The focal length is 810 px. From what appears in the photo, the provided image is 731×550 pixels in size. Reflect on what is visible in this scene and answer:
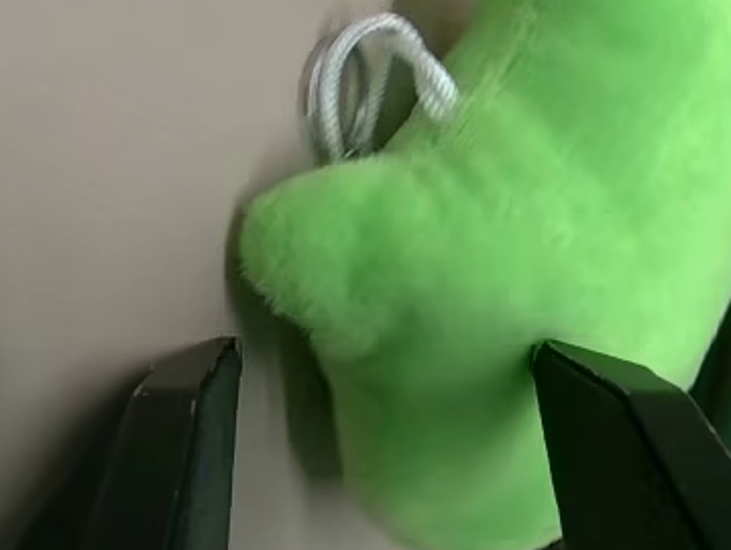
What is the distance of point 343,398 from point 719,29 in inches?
2.82

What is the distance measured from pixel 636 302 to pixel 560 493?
0.029 m

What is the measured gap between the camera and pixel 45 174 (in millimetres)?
75

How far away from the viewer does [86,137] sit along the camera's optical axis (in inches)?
3.12

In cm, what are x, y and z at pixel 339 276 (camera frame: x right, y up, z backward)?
(-0.3, 0.0, -9.9)

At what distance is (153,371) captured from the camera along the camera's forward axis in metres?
0.088

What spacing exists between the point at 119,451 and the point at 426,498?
0.054 m

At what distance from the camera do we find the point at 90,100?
7.9 centimetres

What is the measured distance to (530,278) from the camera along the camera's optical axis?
10.3cm

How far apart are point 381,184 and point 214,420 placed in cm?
3.5

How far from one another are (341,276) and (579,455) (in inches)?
1.38

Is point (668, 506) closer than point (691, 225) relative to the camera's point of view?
Yes

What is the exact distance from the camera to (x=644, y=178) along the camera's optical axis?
0.111m

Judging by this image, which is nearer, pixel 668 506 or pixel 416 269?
pixel 668 506

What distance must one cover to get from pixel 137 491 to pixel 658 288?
77mm

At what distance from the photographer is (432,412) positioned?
0.357ft

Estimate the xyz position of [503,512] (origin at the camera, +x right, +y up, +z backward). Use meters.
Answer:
(0.020, -0.035, -0.119)

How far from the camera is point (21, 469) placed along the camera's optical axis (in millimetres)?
78

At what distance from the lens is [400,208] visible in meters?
0.100

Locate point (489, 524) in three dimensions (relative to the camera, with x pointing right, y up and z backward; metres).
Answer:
(0.018, -0.037, -0.120)

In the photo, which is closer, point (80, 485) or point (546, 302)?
point (80, 485)
